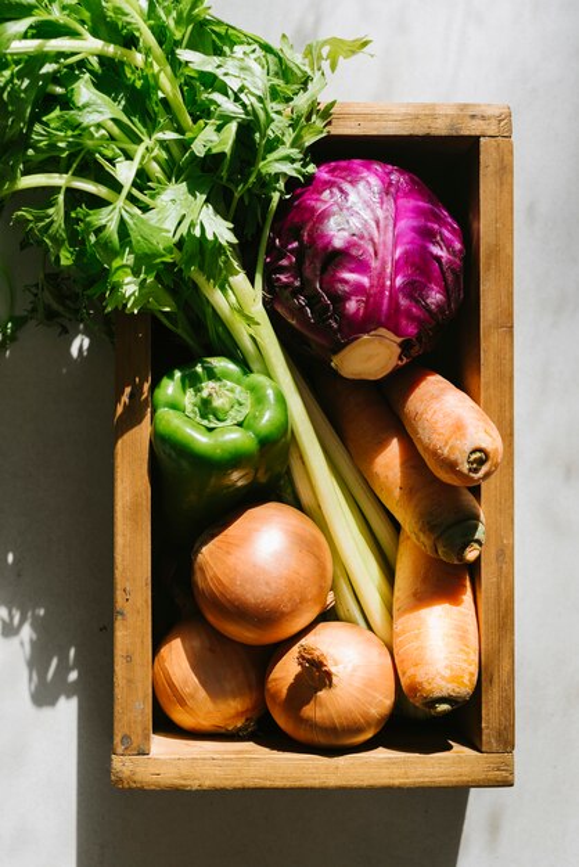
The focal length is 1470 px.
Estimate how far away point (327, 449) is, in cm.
91.8
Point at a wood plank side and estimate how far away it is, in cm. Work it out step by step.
Position in the image: (504, 421)
Endpoints: (496, 139), (500, 749)
Span in pixels = sqrt((500 - 496)^2 + (749 - 139)^2) = 610 px
Physical span ≈ 36.5 cm
Distance from the camera = focal length * physical span / span in pixels = 1470 * 36.5 / 610 = 88.0 cm
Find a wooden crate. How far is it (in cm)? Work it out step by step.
Position in the image: (484, 376)
Endpoints: (268, 785), (473, 110)
Span in pixels = sqrt((473 - 268)^2 + (785 - 110)^2) = 705 px
Physical span ≈ 42.2 cm
Distance from the camera = focal length * physical span / span in pixels = 1470 * 42.2 / 705 = 88.0 cm
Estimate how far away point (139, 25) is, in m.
0.82
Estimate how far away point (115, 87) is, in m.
0.84
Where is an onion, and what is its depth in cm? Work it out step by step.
Position in the image: (262, 574)
Endpoints: (207, 618), (317, 528)
Span in pixels = sqrt((317 - 207)^2 + (618 - 528)^2) = 142 px
Physical span ≈ 8.4 cm
Distance from the camera = focal length * physical span / span in pixels = 1470 * 8.4 / 142 = 87.0 cm
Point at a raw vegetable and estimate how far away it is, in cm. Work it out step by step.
Position in the image: (366, 265)
Endpoints: (352, 159), (377, 378)
Span in pixels = sqrt((377 - 352)^2 + (378 - 159)^2) = 220 px
Physical span ≈ 12.9 cm
Distance from the camera = focal length * physical span / span in pixels = 1470 * 12.9 / 220 = 86.2 cm
